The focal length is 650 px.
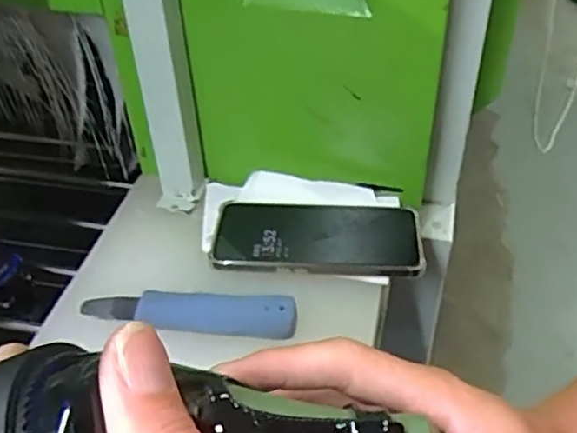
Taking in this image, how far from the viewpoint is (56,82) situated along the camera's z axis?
59.4cm

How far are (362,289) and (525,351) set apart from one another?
98.0cm

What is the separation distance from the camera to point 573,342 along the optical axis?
1.361 m

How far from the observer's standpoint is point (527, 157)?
2.083 m

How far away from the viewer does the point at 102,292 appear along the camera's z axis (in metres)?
0.492

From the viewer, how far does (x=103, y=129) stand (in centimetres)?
63.4

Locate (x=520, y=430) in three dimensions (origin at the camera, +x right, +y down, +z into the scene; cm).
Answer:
(9.6, 8.8, 26.2)

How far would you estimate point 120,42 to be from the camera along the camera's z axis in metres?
0.529

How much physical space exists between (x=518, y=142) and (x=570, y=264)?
719 millimetres

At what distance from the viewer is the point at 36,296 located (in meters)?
0.579

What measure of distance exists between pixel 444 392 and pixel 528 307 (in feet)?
4.043

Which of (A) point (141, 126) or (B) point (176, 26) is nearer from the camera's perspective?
(B) point (176, 26)

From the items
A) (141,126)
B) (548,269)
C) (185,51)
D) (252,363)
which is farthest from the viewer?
(548,269)

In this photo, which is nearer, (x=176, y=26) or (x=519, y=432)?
(x=519, y=432)

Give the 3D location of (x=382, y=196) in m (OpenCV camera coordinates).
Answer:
(0.083, -0.017, 0.570)

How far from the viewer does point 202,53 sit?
53.8 cm

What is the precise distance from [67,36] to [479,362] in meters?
1.317

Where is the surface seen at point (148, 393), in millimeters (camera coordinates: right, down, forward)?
(-36, 46, 169)

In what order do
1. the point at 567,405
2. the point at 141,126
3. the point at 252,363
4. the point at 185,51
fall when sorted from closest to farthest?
the point at 252,363
the point at 567,405
the point at 185,51
the point at 141,126

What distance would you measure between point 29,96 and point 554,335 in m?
1.156

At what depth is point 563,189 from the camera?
82.88 inches

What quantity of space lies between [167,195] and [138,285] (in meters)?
0.115

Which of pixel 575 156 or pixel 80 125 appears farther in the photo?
pixel 575 156
